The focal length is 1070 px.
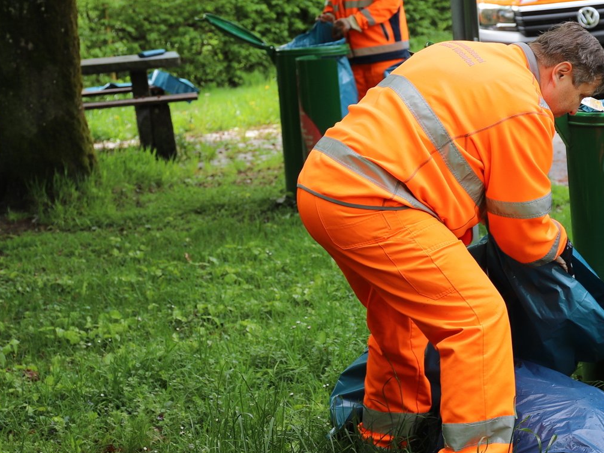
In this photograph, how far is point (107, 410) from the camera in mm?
4290

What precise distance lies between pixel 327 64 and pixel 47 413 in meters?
3.48

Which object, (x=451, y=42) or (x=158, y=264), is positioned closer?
(x=451, y=42)

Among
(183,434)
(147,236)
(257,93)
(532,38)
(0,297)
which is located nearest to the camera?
(183,434)

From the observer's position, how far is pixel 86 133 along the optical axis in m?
8.58

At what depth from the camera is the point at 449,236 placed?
304 centimetres

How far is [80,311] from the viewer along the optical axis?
563 cm

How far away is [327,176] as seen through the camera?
303cm

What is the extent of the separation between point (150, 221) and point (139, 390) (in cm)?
347

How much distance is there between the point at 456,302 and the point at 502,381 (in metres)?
0.26

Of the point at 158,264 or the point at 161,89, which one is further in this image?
the point at 161,89

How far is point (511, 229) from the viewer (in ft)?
10.1

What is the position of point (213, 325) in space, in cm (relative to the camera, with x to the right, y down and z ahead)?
(-42, 48, 528)

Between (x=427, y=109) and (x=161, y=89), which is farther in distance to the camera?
(x=161, y=89)

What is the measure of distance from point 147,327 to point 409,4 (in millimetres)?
14364

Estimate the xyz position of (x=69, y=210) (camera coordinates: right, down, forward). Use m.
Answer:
(-1.68, -0.12, 7.98)

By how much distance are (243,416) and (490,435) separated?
1002 millimetres

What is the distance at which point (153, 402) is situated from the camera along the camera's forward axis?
4.26m

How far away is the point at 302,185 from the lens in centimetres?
308

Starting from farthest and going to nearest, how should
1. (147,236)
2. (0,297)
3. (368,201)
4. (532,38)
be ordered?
(532,38) → (147,236) → (0,297) → (368,201)

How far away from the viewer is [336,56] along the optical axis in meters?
7.07

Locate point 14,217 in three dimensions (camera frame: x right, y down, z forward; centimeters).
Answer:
(-207, -7, 802)

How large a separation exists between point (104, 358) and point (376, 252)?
7.00 ft
